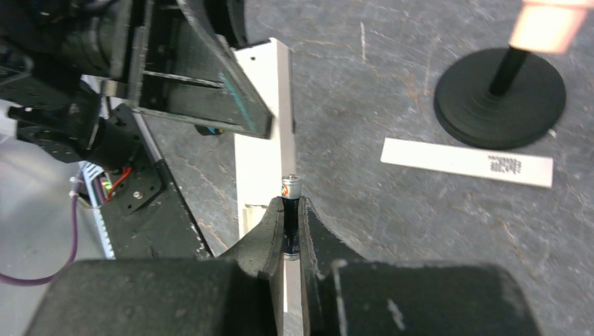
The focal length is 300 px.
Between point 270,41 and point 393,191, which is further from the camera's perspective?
point 393,191

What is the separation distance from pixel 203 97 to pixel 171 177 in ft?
0.91

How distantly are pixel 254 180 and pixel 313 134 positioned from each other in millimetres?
211

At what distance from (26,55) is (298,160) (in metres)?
0.26

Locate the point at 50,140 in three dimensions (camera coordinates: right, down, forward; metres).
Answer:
(-0.266, -0.031, 0.325)

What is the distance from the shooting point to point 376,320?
0.098 ft

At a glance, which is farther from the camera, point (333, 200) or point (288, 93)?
point (333, 200)

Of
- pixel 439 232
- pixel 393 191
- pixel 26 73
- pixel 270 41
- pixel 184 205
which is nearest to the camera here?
pixel 270 41

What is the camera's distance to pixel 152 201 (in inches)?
16.11

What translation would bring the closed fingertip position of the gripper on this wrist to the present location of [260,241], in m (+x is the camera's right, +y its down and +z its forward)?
(-0.009, 0.004, -0.060)

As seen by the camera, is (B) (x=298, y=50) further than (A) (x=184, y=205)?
Yes

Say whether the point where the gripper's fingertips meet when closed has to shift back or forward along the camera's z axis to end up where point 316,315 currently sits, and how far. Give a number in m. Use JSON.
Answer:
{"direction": "back", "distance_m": 0.094}

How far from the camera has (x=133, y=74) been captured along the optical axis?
173 millimetres

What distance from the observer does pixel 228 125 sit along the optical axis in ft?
0.55

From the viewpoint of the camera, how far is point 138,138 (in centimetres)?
45.0

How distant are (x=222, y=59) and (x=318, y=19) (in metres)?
0.32

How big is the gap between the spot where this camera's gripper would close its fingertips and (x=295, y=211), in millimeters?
14

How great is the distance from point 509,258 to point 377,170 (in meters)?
0.14

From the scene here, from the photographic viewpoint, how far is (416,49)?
36.7 centimetres

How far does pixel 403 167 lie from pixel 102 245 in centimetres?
40.1

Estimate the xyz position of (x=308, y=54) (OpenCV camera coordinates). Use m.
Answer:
(0.018, -0.157, 0.419)

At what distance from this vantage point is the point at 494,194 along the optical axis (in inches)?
11.13

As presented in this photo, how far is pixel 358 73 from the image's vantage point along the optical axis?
0.38 meters

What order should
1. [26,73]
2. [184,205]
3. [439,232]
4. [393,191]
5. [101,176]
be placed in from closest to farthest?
[26,73]
[439,232]
[393,191]
[184,205]
[101,176]

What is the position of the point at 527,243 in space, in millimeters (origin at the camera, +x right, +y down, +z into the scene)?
(202, 65, 261)

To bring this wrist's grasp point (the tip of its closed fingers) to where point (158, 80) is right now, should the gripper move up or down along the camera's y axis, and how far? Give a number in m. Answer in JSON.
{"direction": "up", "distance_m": 0.069}

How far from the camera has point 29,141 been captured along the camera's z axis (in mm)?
342
